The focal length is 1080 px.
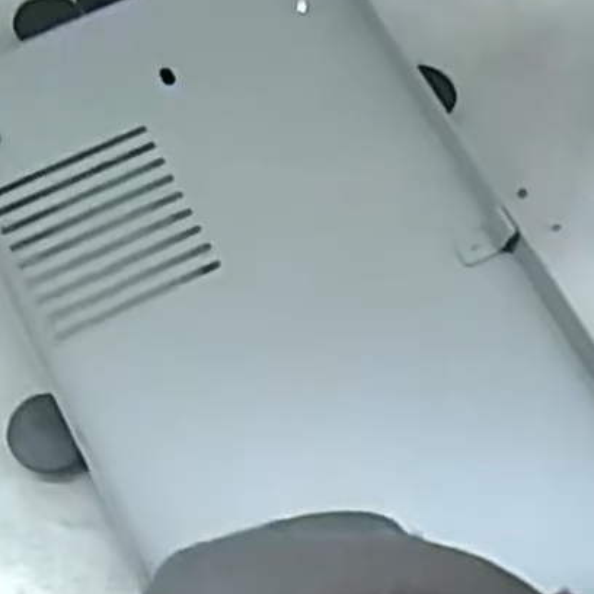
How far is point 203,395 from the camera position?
0.34 meters

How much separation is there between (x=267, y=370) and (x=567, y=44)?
0.18 metres

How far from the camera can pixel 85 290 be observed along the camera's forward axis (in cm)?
34.0

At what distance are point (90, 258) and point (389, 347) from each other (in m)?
0.10

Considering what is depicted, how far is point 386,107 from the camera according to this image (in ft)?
1.22

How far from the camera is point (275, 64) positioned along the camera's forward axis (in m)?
0.37

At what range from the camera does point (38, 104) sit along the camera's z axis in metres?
0.36

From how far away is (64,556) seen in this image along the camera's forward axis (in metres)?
0.33

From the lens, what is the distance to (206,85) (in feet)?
1.21

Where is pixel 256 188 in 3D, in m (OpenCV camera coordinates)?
(-0.014, -0.036, 0.359)

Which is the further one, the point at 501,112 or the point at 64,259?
the point at 501,112

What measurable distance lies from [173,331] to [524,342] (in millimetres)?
111

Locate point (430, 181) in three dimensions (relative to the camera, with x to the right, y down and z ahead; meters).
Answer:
(0.044, -0.039, 0.364)

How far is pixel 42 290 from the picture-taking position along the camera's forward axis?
337mm

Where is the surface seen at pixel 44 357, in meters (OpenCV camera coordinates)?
(-0.078, 0.019, 0.327)

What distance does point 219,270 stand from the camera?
349 mm

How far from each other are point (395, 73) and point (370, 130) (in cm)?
2.2

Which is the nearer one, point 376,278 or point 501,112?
point 376,278

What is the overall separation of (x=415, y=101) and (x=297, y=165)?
0.151ft

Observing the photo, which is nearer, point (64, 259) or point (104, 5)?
point (64, 259)

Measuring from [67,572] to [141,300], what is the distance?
8.7 centimetres
